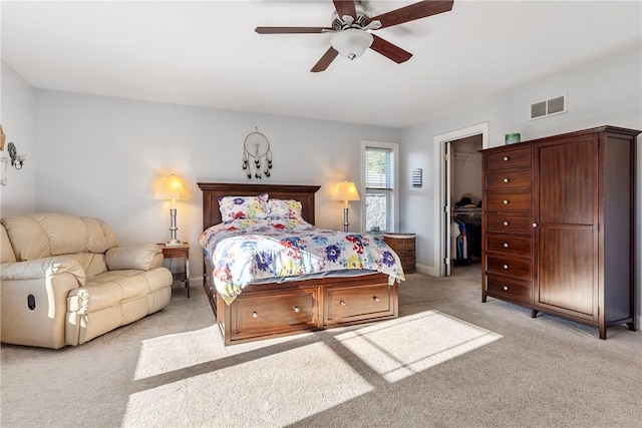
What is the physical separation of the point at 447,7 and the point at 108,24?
2.37 m

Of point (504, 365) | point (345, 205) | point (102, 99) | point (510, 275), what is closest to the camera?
point (504, 365)

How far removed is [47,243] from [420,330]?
341 centimetres

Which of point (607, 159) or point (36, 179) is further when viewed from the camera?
point (36, 179)

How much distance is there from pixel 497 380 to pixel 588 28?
2672mm

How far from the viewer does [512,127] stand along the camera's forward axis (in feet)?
12.9

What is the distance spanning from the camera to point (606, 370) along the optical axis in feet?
7.11

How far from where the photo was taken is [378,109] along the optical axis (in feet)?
15.5

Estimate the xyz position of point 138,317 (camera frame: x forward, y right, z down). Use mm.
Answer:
(3055, -1649, 936)

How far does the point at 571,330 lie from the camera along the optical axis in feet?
9.40

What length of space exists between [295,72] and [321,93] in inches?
26.9

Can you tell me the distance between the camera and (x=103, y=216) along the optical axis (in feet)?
13.5

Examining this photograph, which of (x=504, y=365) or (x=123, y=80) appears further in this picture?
(x=123, y=80)

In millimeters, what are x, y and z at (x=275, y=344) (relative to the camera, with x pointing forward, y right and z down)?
(2617, -354, 1012)

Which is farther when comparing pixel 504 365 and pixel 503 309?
pixel 503 309

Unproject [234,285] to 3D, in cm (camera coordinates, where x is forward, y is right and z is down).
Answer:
(250, -64, 53)

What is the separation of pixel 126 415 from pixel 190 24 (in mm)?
2556

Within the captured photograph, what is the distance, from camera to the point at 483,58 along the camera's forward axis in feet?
10.2

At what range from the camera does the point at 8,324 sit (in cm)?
248

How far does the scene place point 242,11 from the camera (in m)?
2.34

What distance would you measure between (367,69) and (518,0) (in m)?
1.39

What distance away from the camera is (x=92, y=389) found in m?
1.96

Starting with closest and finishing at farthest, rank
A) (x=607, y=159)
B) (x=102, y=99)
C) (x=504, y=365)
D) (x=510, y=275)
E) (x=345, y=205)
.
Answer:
(x=504, y=365)
(x=607, y=159)
(x=510, y=275)
(x=102, y=99)
(x=345, y=205)
